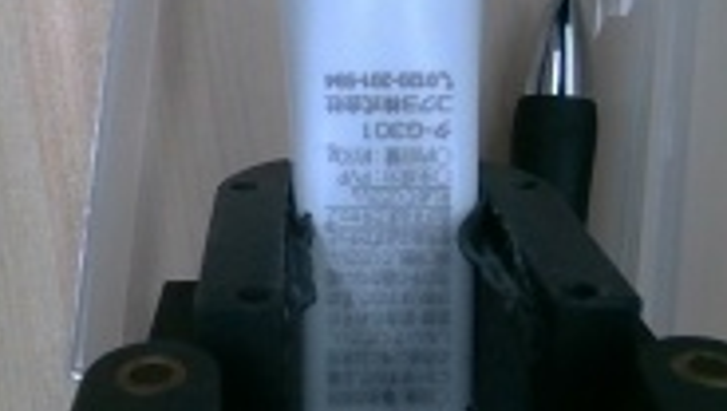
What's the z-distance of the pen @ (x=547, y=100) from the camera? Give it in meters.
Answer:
Approx. 0.12 m
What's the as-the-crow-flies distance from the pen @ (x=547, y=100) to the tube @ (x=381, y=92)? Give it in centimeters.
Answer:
Approx. 5 cm
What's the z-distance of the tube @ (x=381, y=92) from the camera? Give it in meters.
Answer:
Approx. 0.08 m
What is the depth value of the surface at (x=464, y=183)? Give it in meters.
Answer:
Approx. 0.09 m
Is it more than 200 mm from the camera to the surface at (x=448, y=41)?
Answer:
No
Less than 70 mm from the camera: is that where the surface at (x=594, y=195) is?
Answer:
No
